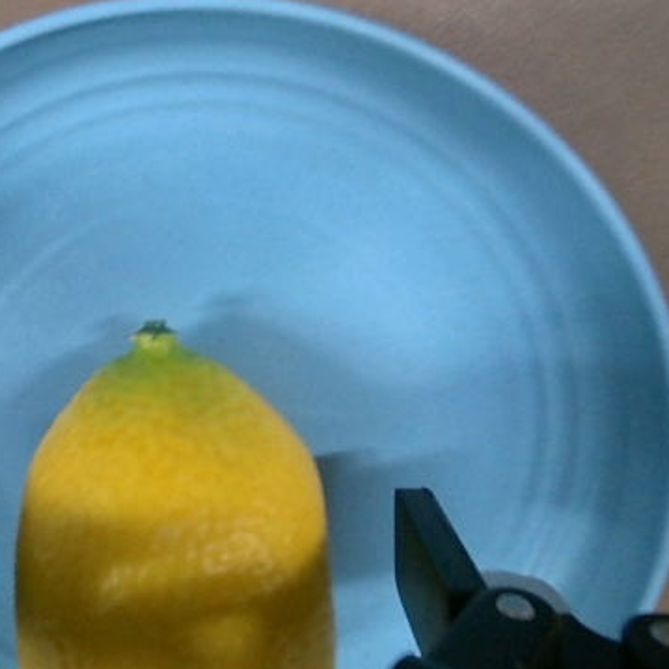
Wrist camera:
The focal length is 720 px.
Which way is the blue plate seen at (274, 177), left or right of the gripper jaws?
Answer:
right
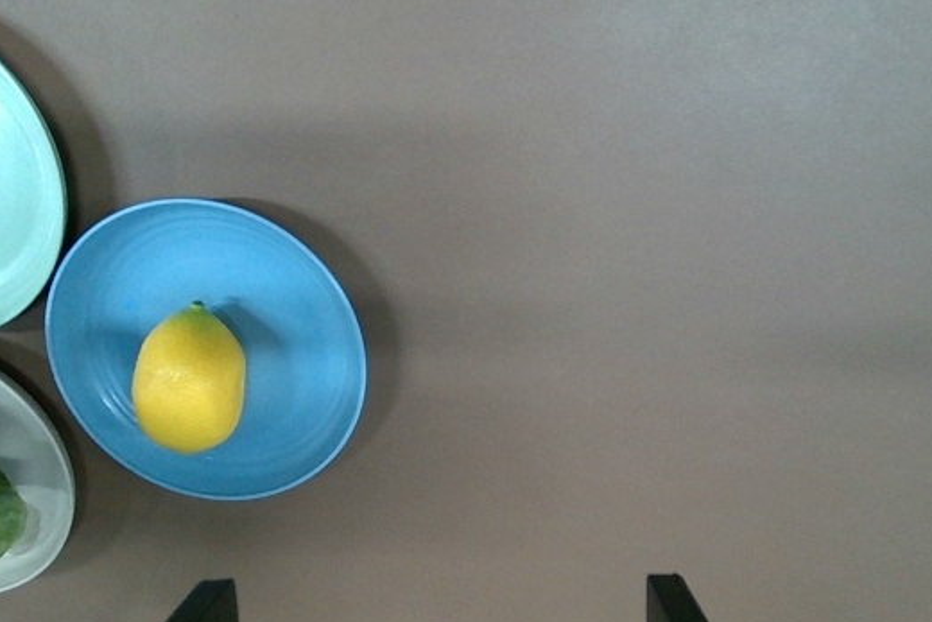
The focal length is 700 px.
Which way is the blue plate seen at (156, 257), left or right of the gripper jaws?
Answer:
left
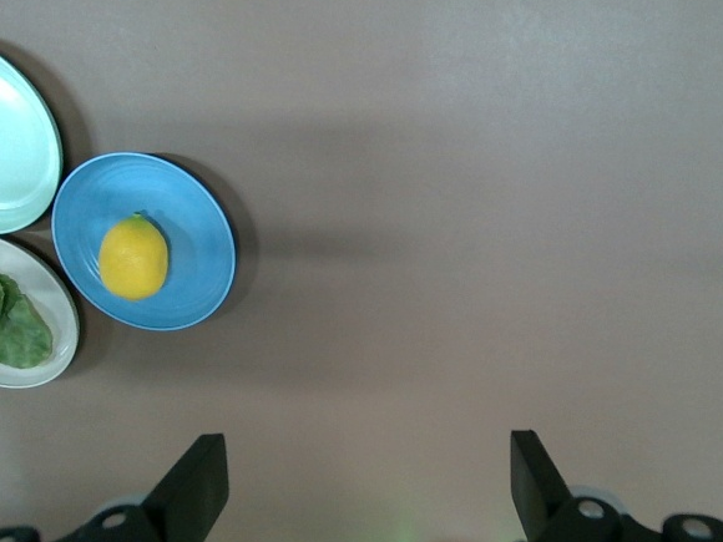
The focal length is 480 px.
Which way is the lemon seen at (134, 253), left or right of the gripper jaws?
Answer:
left
